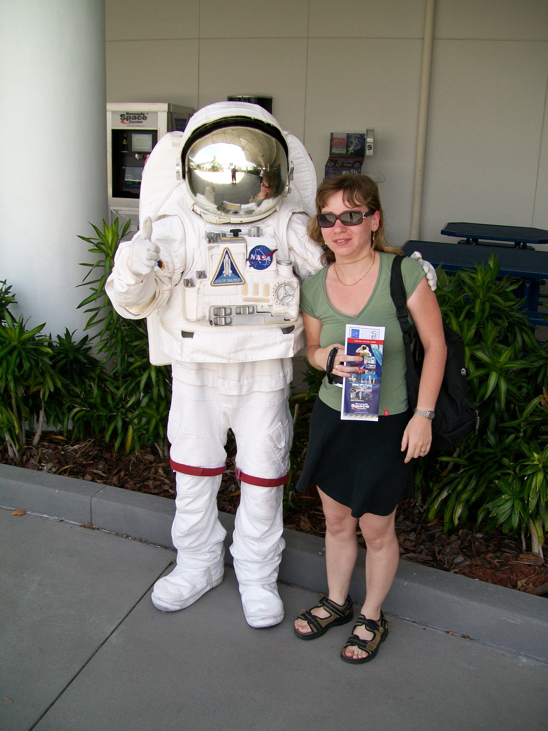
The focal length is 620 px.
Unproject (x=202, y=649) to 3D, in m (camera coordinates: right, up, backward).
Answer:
(-0.27, -1.07, -2.33)

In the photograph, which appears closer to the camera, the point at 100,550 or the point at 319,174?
the point at 100,550

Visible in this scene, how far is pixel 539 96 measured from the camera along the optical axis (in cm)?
626

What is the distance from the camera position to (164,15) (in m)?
6.77

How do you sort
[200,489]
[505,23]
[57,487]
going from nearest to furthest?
[200,489]
[57,487]
[505,23]

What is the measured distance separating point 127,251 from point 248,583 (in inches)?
55.7

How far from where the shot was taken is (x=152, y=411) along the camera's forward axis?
3279 mm

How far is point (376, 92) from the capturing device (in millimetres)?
6500

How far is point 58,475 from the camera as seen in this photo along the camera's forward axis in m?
3.31

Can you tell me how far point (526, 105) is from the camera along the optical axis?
6.31m

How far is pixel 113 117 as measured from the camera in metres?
6.41

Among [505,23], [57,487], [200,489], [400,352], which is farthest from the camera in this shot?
[505,23]

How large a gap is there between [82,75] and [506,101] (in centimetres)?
454

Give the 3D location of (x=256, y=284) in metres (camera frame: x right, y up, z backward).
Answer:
(-0.06, 0.29, -2.23)

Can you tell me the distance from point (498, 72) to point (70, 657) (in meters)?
6.44

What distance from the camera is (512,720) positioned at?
203 cm

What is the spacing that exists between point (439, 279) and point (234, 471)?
153 cm

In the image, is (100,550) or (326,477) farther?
(100,550)

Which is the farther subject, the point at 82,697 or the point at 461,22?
the point at 461,22

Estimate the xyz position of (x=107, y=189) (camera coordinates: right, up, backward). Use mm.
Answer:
(-1119, 1183, -4172)

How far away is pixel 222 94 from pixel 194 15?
0.86m

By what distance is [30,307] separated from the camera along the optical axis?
3.78m

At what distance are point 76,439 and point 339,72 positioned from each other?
16.0ft
